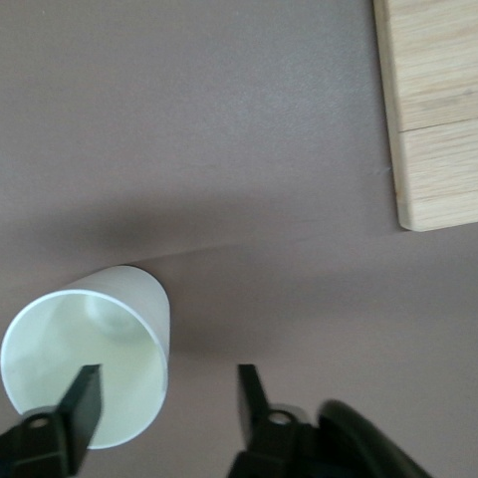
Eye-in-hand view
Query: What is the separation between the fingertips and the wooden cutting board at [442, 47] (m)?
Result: roughly 0.22 meters
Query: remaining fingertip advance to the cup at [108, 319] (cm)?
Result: Close to 8 centimeters.
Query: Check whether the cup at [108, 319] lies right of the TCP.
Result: No.
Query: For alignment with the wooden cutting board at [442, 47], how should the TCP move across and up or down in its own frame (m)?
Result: Move the gripper 0.14 meters right and 0.15 meters up.
